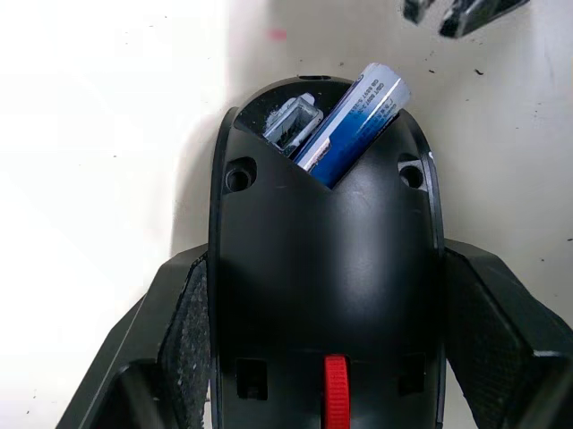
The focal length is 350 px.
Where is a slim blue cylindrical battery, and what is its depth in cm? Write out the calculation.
Location: (374, 98)
Endpoints: (313, 175), (395, 74)
Size in pixels = √((395 − 313)² + (175 − 74)²) = 130 px
Actual size ≈ 3.2 cm
Depth = focal length × actual size ÷ size in pixels = 350 × 3.2 ÷ 130 = 8.6 cm
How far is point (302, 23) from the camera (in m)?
0.120
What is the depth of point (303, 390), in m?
0.076
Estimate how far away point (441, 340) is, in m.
0.082
